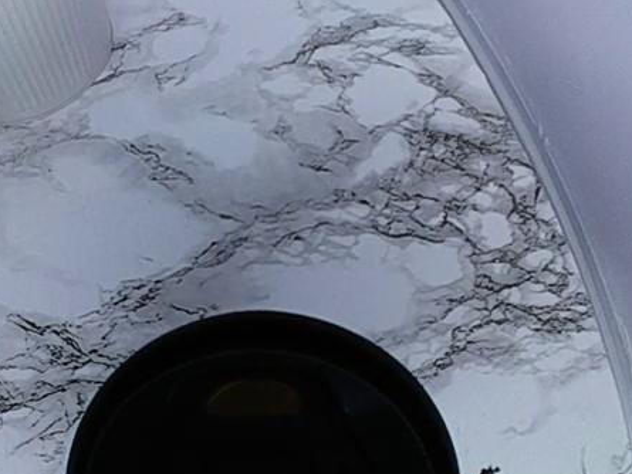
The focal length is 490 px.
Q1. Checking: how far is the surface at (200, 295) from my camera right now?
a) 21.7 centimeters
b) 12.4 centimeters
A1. a

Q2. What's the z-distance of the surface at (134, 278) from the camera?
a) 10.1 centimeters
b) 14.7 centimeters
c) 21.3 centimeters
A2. c

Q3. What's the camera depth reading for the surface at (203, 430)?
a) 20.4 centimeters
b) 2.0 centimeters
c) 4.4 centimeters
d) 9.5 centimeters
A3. d

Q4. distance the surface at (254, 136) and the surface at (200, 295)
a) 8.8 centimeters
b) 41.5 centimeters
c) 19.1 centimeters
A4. a

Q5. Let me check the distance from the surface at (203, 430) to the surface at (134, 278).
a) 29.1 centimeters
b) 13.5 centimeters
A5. b

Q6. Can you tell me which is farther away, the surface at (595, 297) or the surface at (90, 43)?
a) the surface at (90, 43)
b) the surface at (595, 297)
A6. b

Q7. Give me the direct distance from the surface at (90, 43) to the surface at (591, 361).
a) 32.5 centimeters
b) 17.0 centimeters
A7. a

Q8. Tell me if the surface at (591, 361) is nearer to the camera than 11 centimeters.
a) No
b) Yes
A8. a

